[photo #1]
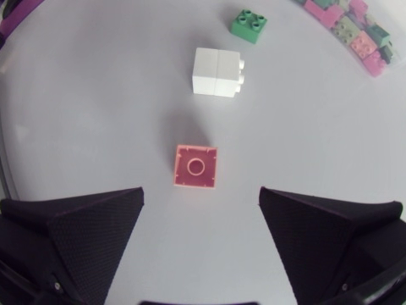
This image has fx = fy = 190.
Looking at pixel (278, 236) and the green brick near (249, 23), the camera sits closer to pixel (278, 236).
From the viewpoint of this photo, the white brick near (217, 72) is 14.7 centimeters away.
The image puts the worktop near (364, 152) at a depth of 16.9 centimeters.
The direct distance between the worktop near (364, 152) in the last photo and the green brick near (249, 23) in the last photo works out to 19.9 centimeters.
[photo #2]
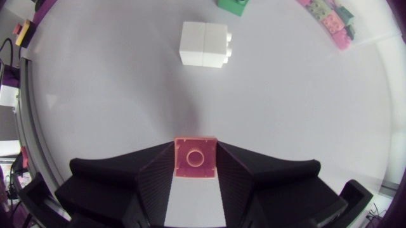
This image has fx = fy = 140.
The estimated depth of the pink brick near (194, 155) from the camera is 10.0 centimeters.
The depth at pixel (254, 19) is 14.4 centimeters.
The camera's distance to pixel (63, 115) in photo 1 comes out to 17.4 centimeters.
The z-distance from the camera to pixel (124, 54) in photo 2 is 14.3 centimeters.
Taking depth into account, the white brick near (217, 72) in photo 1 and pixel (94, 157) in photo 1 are 14.0 centimeters apart.
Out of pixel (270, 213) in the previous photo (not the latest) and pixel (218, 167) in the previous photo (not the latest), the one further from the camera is pixel (218, 167) in the previous photo (not the latest).
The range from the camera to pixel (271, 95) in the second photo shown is 13.6 centimeters.
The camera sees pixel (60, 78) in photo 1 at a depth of 18.2 centimeters.
